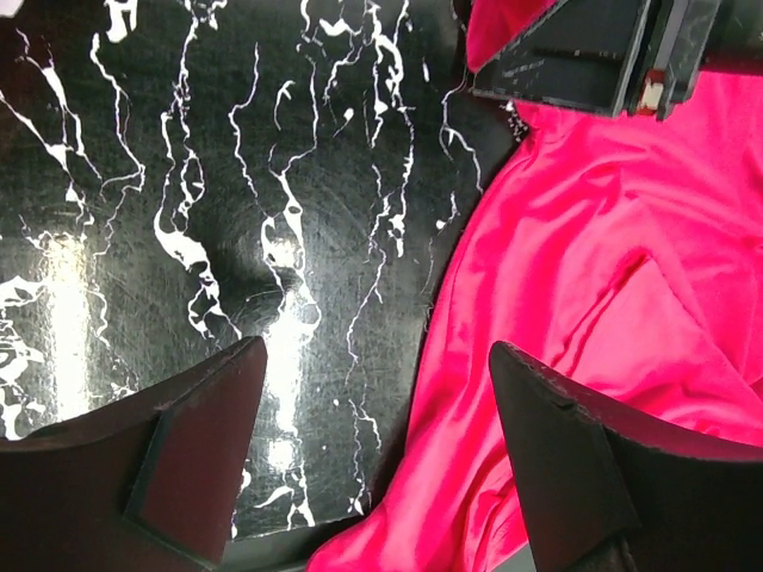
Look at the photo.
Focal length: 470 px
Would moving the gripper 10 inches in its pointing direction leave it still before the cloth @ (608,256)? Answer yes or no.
no
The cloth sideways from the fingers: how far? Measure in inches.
7.0 inches to the right
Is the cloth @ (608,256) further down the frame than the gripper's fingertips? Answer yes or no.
no
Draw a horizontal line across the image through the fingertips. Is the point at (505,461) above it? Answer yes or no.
no
